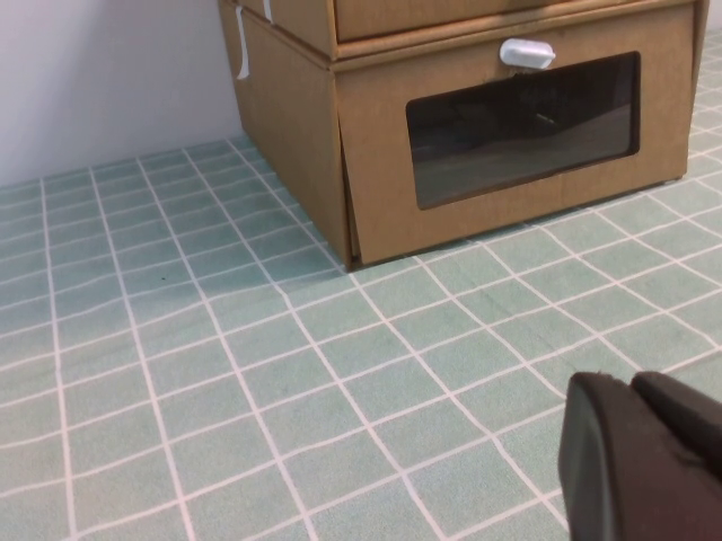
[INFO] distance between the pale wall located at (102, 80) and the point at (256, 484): 488 mm
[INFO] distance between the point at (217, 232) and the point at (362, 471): 280 mm
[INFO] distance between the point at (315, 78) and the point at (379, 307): 150 mm
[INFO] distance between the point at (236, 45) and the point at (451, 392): 425 mm
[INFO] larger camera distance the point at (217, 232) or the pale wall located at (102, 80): the pale wall located at (102, 80)
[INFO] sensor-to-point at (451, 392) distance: 360 mm
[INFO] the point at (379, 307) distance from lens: 433 mm
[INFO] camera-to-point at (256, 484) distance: 321 mm
